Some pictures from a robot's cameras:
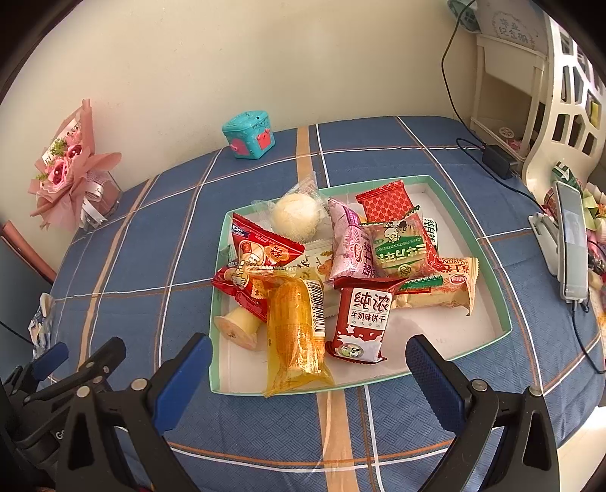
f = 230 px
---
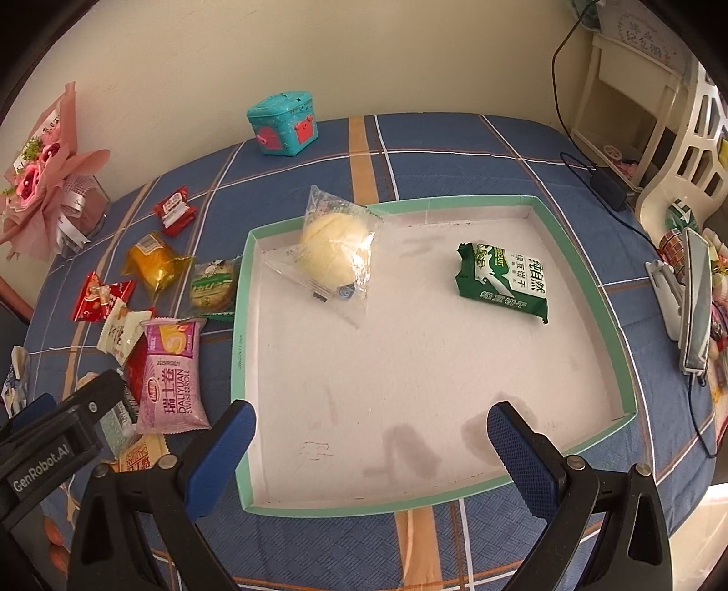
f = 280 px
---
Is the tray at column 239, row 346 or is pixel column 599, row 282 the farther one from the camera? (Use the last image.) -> I'd go with pixel column 599, row 282.
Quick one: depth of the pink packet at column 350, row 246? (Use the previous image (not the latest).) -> Close to 211 millimeters.
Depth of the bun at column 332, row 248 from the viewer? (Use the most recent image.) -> The depth is 196 millimeters.
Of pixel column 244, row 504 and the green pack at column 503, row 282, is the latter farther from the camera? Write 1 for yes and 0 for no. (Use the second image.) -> 1
